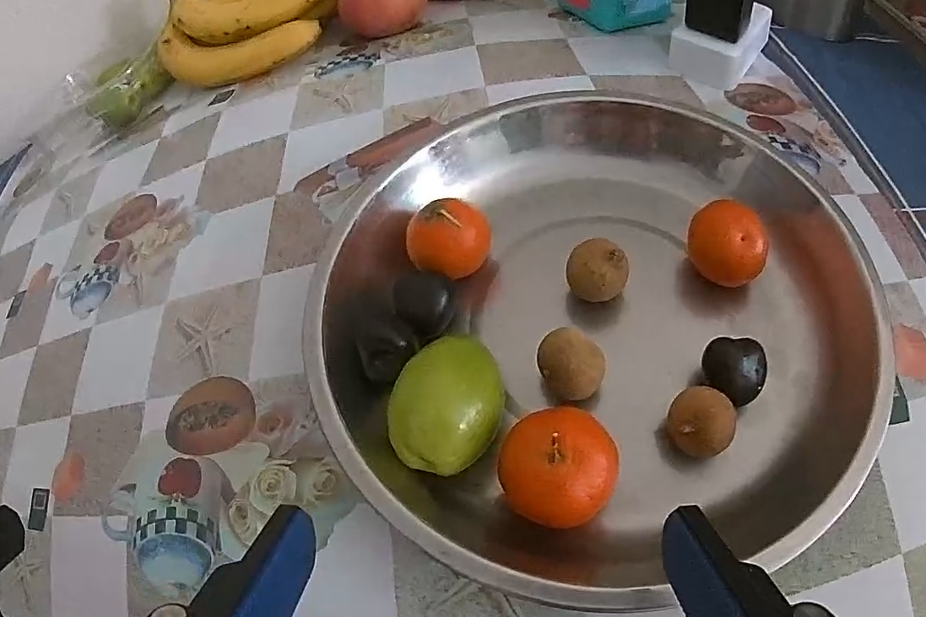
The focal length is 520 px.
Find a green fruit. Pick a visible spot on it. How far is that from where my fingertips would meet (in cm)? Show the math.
Where the fingertips would meet: at (489, 517), depth ≈ 12.9 cm
Green fruit: at (446, 401), depth ≈ 16.7 cm
Ahead = object depth − fingertip depth = 16.7 − 12.9 = 3.8 cm
Right of the fingertips ≈ -1.3 cm
Down from the fingertips ≈ -2.8 cm
Distance = √(ahead² + right² + down²) = √(3.8² + (-1.3)² + (-2.8)²) = 4.9 cm
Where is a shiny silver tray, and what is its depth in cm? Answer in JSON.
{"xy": [564, 169], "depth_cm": 24.6}
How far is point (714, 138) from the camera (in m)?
0.217
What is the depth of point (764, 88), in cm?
27.5
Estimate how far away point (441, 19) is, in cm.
35.4
